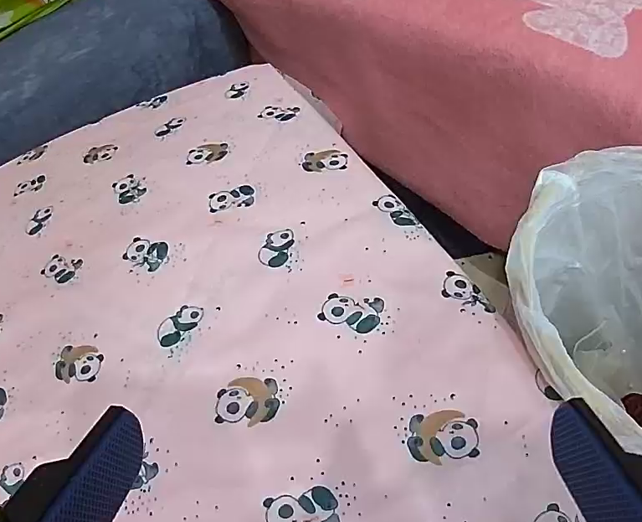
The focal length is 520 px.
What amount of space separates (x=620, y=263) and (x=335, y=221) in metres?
0.255

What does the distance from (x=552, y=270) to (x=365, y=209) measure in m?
0.136

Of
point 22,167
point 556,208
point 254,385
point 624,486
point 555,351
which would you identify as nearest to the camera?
point 624,486

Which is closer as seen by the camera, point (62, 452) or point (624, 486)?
point (624, 486)

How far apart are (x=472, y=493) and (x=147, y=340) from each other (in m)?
0.202

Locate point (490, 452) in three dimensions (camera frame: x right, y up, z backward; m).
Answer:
(0.079, -0.091, -0.223)

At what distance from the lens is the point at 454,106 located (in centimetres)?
49.6

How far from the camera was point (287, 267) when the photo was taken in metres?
0.321

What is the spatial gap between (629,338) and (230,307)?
382mm

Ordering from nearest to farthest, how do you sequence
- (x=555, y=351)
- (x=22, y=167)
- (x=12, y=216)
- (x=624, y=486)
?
(x=624, y=486), (x=555, y=351), (x=12, y=216), (x=22, y=167)

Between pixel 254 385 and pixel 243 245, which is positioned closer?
pixel 254 385

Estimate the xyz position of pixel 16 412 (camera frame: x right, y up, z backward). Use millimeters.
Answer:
(-190, -94, -271)

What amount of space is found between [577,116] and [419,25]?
183mm

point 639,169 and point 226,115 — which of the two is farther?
point 226,115

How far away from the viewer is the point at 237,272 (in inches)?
12.74

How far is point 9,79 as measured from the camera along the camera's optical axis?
67.6 centimetres

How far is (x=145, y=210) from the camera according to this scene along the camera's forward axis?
37.8 cm

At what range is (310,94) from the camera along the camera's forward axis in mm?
614

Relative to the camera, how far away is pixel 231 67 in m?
0.809

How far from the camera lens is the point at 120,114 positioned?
19.43 inches

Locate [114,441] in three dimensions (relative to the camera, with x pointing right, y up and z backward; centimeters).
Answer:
(-4.3, -3.8, -9.7)

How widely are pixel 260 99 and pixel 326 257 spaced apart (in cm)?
21.8

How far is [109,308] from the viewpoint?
0.318 meters
